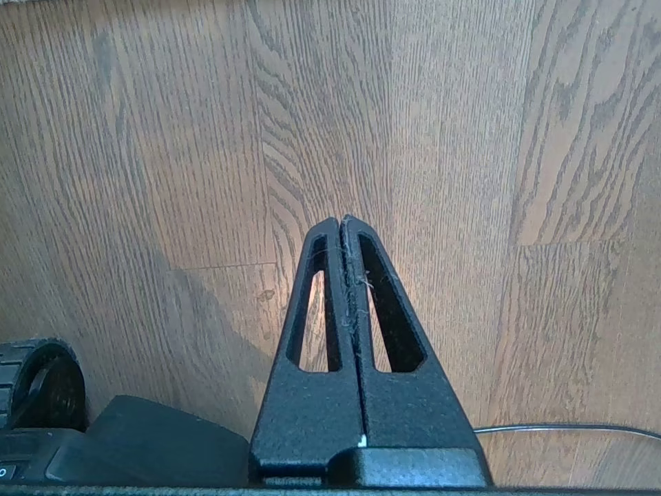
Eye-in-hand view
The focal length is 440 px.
measured distance point (489, 71) to point (17, 279) (centimetres): 54.3
point (565, 65) vs point (17, 279) farther: point (17, 279)
point (513, 415)-point (60, 415) closer to camera: point (60, 415)
distance camera to point (175, 413) (centimetres): 52.4
